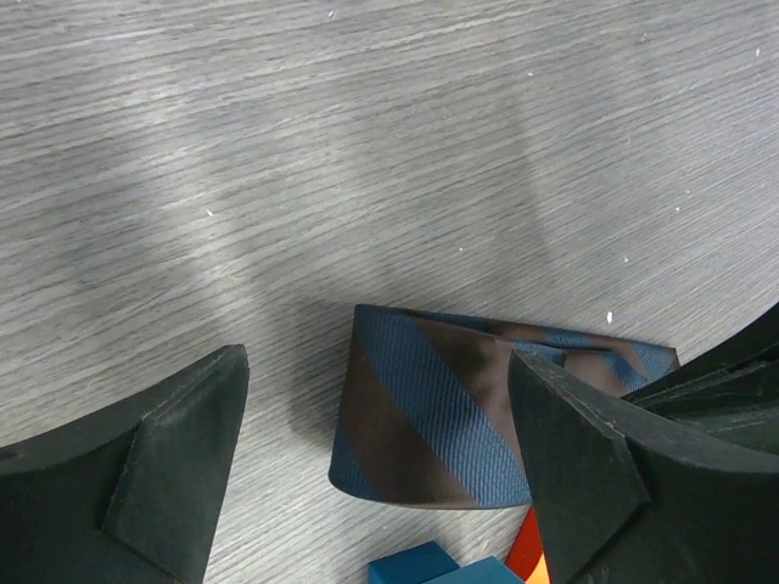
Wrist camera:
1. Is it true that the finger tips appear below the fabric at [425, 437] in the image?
no
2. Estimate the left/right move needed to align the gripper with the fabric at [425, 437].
15 millimetres to the right
